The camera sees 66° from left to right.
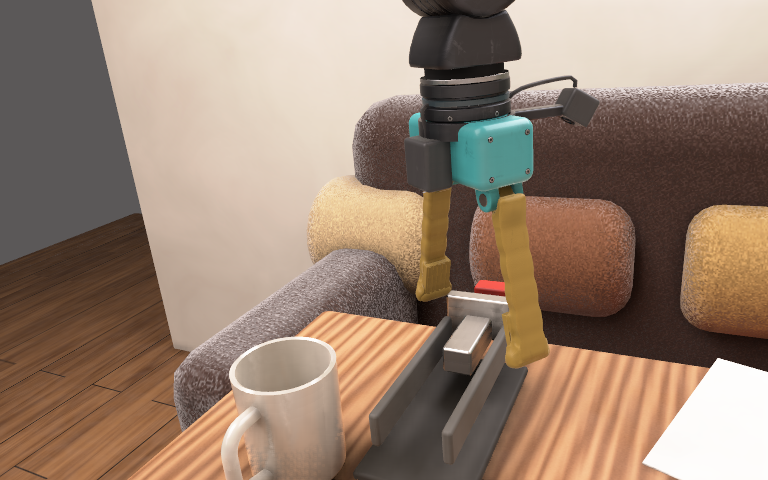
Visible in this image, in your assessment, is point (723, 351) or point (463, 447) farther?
point (723, 351)

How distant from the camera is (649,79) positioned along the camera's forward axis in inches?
47.40

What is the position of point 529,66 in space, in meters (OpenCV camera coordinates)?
(0.322, -0.384, 1.298)

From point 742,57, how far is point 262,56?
112.8 centimetres

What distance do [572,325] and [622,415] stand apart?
0.69 m

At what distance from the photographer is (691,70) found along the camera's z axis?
3.827ft

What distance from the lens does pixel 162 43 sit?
1.72 m

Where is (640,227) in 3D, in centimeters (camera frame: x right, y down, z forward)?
(45.6, -2.2, 104.1)

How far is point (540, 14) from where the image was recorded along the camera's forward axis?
1251 millimetres

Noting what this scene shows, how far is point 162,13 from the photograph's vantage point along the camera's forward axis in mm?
1686

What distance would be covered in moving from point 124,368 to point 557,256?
1673 millimetres

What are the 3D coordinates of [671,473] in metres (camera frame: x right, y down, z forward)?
(0.208, 0.169, 0.425)

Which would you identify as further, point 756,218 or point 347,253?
point 347,253

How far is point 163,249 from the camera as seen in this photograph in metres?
2.04

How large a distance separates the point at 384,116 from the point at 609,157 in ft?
1.49

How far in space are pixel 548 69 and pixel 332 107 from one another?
56.4cm

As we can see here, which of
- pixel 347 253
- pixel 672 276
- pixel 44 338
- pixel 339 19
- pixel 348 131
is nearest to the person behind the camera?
pixel 672 276

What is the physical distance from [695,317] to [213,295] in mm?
1500

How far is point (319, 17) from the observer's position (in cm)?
147.7

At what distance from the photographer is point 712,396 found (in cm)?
50.3

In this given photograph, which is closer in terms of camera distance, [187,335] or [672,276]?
[672,276]

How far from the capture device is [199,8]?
1625 millimetres

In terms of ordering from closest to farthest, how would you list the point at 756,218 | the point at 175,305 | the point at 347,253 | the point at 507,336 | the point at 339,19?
the point at 507,336, the point at 756,218, the point at 347,253, the point at 339,19, the point at 175,305
